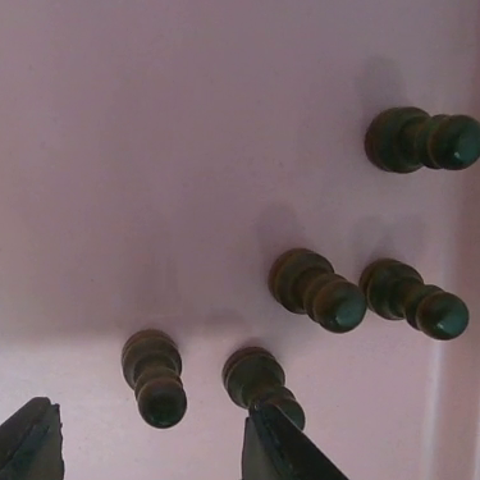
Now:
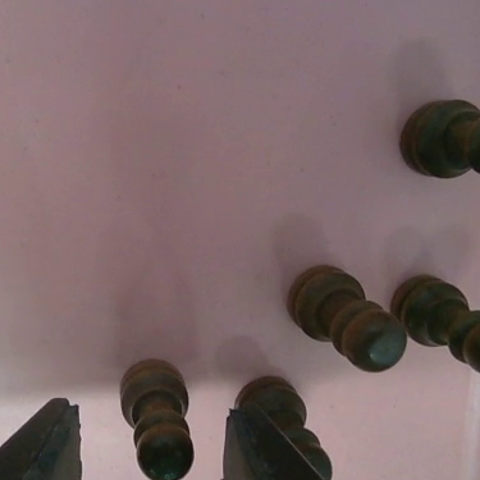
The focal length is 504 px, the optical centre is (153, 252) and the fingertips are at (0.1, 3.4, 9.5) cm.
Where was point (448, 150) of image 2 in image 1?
[403, 148]
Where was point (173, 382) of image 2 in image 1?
[168, 347]
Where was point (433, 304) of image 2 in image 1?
[392, 281]
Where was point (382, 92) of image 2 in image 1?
[348, 100]
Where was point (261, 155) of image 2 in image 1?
[246, 152]
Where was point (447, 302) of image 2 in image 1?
[404, 279]
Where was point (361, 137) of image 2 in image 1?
[331, 138]
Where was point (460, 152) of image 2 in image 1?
[411, 150]
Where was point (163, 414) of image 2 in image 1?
[160, 371]
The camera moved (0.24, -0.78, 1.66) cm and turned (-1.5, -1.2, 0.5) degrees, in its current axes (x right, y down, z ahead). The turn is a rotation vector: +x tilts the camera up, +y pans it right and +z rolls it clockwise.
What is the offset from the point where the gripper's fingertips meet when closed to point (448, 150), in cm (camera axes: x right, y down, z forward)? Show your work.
Same point in image 1: (403, 148)
Lens distortion: small
Corrected for the turn = (403, 148) rotated by (1.5, 1.2, -0.5) degrees = (417, 131)
Parallax in x = 417 - 448 = -31 px
Pixels from centre = 417 - 153 = 264 px
Depth = (focal length · move right - pixels from centre · move ahead) / parallax = (504 · 0.24 - 264 · 1.66) / (-31) = (120.96 - 438.24) / (-31) = -317.28 / (-31) = 10.2 cm
Right of the camera = (x - centre x) · depth / focal length = (448 - 153) · 10.2 / 504 = 6.0 cm
Down from the camera = (y - centre y) · depth / focal length = (150 - 252) · 10.2 / 504 = -2.1 cm
From the fingertips = (right, down, depth) - fingertips = (6.0, -2.1, 10.2) - (0.1, 3.4, 9.5) = (5.9, -5.5, 0.7) cm
Is that point where the fingertips would close? no
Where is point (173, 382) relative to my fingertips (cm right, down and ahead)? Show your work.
Same point in image 1: (168, 347)
Lens distortion: small
Corrected for the turn = (168, 347) rotated by (1.5, 1.2, -0.5) degrees = (179, 333)
Parallax in y = 333 - 382 = -49 px
Pixels from centre = 333 - 252 = 81 px
Depth = (focal length · move down - pixels from centre · move ahead) / parallax = (504 · (-0.78) - 81 · 1.66) / (-49) = (-393.12 - 134.46) / (-49) = -527.58 / (-49) = 10.8 cm
Right of the camera = (x - centre x) · depth / focal length = (173 - 153) · 10.8 / 504 = 0.4 cm
Down from the camera = (y - centre y) · depth / focal length = (382 - 252) · 10.8 / 504 = 2.8 cm
From the fingertips = (right, down, depth) - fingertips = (0.4, 2.8, 10.8) - (0.1, 3.4, 9.5) = (0.3, -0.6, 1.3) cm
Is that point where the fingertips would close? maybe
